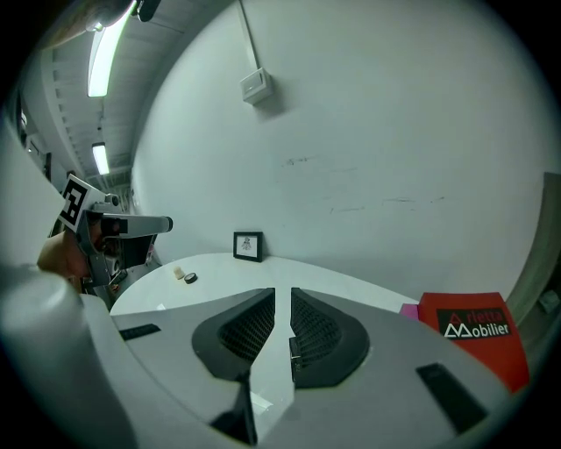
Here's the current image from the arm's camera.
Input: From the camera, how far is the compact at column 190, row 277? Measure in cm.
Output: approximately 42.4 centimetres
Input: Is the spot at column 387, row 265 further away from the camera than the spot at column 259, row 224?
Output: no
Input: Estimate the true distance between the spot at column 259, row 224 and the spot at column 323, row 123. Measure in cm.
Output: approximately 37.9 centimetres
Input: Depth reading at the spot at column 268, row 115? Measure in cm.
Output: approximately 33.2 centimetres
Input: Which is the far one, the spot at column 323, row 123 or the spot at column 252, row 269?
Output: the spot at column 252, row 269
